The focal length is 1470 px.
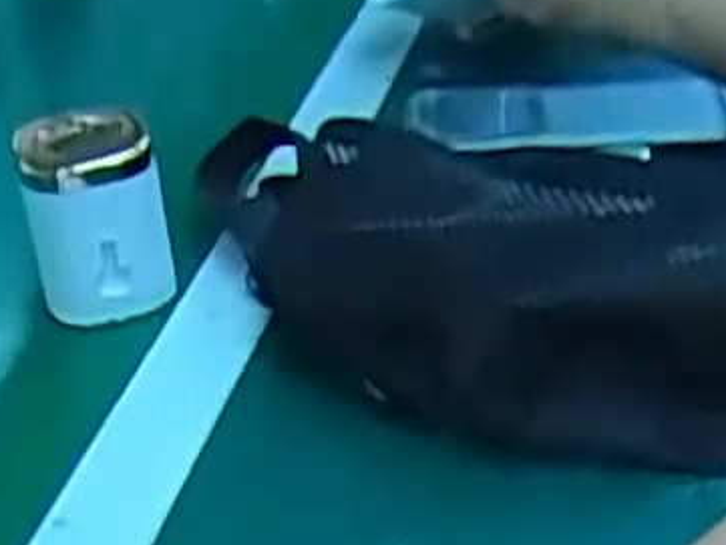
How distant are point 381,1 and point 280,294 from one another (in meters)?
0.23

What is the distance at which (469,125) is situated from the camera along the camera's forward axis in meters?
0.59

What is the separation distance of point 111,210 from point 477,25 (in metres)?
0.28

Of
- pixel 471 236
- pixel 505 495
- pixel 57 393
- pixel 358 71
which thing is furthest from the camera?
pixel 358 71

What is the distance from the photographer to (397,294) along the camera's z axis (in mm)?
526

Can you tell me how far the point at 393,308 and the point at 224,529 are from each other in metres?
0.11

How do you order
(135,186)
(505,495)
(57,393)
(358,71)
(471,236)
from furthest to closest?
(358,71)
(57,393)
(135,186)
(471,236)
(505,495)

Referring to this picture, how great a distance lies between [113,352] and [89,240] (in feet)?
0.22

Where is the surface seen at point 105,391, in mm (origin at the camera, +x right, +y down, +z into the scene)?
(-116, 53, 659)

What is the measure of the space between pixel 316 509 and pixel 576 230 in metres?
0.14

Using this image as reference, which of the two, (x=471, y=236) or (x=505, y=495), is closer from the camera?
(x=505, y=495)

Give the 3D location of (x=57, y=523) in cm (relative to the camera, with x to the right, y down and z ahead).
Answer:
(-10.3, 8.4, 48.6)

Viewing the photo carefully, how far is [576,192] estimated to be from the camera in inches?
20.83

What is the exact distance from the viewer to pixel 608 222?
21.05 inches

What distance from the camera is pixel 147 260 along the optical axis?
0.60 metres

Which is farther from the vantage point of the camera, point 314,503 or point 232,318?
point 232,318

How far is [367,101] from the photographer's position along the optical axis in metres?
0.83

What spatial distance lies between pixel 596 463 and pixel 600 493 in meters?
0.01

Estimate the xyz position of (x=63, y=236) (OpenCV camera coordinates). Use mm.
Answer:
(-118, -14, 578)

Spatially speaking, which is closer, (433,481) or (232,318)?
(433,481)

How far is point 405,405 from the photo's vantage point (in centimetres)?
51.5

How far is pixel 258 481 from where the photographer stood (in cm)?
48.4

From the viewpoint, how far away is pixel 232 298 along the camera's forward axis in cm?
60.2
